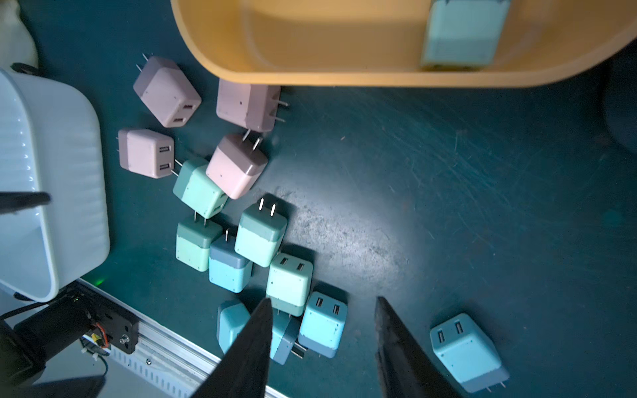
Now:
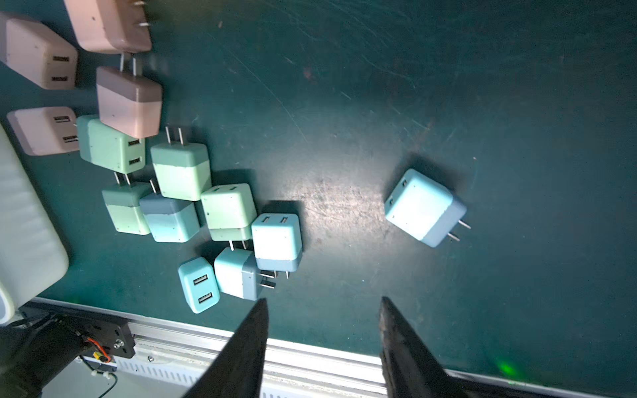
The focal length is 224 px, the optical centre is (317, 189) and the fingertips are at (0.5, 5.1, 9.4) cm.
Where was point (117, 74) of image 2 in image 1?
[239, 146]
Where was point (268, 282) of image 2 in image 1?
[298, 350]
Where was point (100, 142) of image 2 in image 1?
[197, 188]
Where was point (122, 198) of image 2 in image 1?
[195, 237]
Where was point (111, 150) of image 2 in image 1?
[204, 198]
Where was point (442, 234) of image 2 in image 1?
[482, 386]
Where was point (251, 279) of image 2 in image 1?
[288, 348]
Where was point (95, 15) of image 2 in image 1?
[243, 101]
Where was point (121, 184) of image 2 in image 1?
[195, 221]
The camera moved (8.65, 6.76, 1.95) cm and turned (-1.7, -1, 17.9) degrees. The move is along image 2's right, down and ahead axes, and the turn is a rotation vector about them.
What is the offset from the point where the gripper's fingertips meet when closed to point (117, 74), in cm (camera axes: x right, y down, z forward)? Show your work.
Same point in image 1: (239, 146)
Lens distortion: small
Corrected for the turn = (239, 146) rotated by (1.7, 1, -17.9) degrees = (233, 165)
Disparity in x = 233 − 117 = 116 px
Pixels from centre = 233 − 317 = -84 px
Depth = (focal length × move right − pixels from centre × move ahead) / disparity = (224 × 8.65 − (-84) × 1.95) / 116 = (1937.6 − (-163.8)) / 116 = 2101.4 / 116 = 18.1 cm
Right of the camera ≈ -16.3 cm
Down from the camera ≈ -8.7 cm
Offset = (right, down, depth) − fingertips = (-16.3, -8.7, 18.1) − (0.5, 5.1, 9.4) = (-16.8, -13.8, 8.7) cm
Would closing now pinch that exact spot? no
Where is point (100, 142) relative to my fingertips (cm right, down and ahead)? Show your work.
Same point in image 1: (197, 188)
Lens distortion: small
Corrected for the turn = (197, 188) rotated by (1.7, 1, -17.9) degrees = (207, 217)
Disparity in x = 207 − 100 = 107 px
Pixels from centre = 207 − 317 = -110 px
Depth = (focal length × move right − pixels from centre × move ahead) / disparity = (224 × 8.65 − (-110) × 1.95) / 107 = (1937.6 − (-214.5)) / 107 = 2152.1 / 107 = 20.1 cm
Right of the camera ≈ -19.6 cm
Down from the camera ≈ -3.9 cm
Offset = (right, down, depth) − fingertips = (-19.6, -3.9, 20.1) − (0.5, 5.1, 9.4) = (-20.1, -9.0, 10.7) cm
Would closing now pinch that exact spot? no
